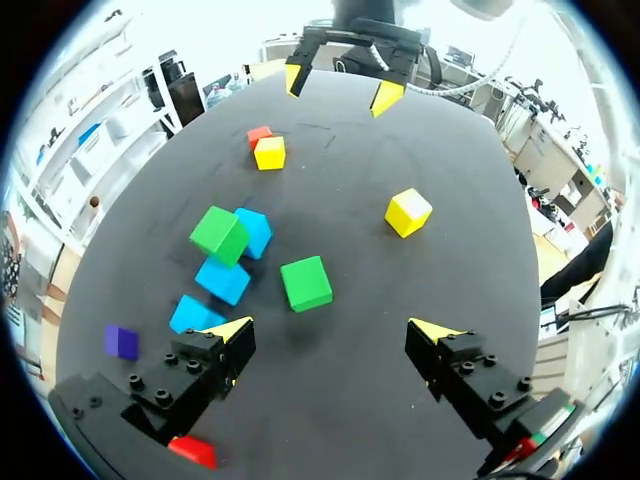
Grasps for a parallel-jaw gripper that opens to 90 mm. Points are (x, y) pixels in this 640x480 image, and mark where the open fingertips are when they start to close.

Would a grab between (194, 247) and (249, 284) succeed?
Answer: Yes

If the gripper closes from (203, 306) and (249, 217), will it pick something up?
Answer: Yes

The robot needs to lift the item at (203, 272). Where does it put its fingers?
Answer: [[207, 308], [242, 213]]

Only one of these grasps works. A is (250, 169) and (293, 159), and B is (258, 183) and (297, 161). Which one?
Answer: A

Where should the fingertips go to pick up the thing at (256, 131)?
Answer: [[246, 160], [289, 144]]

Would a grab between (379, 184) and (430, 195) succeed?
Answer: No

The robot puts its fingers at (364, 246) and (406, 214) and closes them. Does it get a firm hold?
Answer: No

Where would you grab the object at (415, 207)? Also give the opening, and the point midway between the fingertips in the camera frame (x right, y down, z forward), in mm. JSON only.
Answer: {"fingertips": [[385, 191], [426, 249]], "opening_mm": 75, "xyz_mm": [75, -26, 199]}

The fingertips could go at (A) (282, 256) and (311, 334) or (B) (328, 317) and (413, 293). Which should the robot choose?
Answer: A

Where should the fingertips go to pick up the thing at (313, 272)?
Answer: [[276, 298], [339, 279]]

